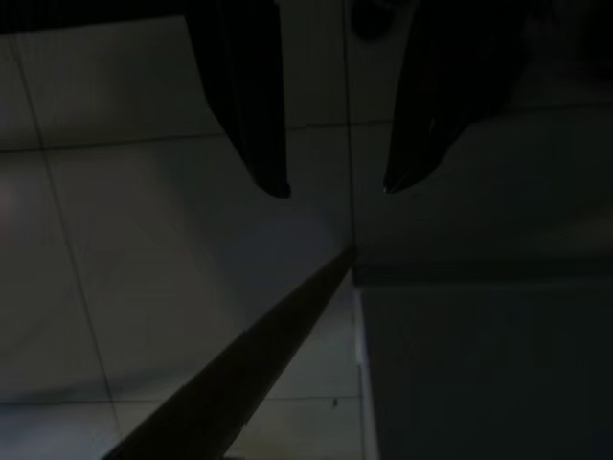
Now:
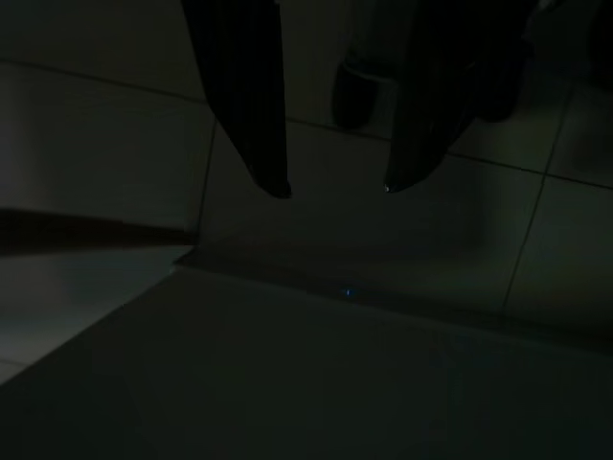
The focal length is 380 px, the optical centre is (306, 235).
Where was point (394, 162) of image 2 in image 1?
on the gripper
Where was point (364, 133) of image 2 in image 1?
[520, 111]
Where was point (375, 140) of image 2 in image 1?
[534, 114]
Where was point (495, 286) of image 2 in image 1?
out of view
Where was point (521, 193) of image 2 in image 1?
out of view
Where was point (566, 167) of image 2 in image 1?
out of view
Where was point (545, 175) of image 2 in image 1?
out of view
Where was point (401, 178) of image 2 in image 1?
on the gripper
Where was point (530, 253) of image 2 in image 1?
out of view
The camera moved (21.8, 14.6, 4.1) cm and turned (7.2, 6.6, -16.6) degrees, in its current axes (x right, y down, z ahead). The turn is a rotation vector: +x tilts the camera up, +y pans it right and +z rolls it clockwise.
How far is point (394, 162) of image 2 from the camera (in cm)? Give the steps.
Same point in image 1: it moves with the camera, so can't triangulate
Depth by eye ≈ 9.8 cm
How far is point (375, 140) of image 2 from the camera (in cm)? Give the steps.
Same point in image 1: (534, 114)
Lens distortion: small
Without the rotation = (534, 114) rotated by (-7.2, -6.6, 16.6) degrees = (491, 228)
Shift in x = 491 - 375 = 116 px
Pixels from centre = 491 - 306 = 185 px
Depth = (focal length × move right - pixels from centre × move ahead) / shift = (380 × 21.8 - 185 × 4.1) / 116 = (8284 - 758.5) / 116 = 7525.5 / 116 = 64.9 cm
